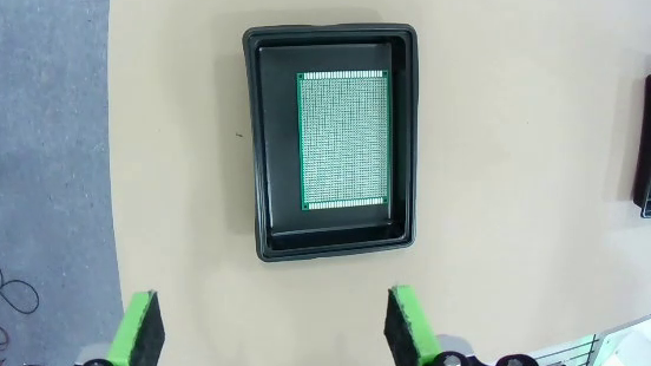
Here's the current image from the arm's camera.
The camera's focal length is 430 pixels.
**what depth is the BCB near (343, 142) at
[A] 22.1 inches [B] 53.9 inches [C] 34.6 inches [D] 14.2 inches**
D

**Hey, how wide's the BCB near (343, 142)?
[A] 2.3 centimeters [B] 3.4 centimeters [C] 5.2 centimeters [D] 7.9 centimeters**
D

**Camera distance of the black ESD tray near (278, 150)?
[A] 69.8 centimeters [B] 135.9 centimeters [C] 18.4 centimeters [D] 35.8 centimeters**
D

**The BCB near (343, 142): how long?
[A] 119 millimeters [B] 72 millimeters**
A

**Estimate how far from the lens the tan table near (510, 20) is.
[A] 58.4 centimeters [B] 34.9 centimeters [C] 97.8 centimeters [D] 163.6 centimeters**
B

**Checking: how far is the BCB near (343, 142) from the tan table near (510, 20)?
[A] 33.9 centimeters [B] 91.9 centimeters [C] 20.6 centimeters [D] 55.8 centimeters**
C

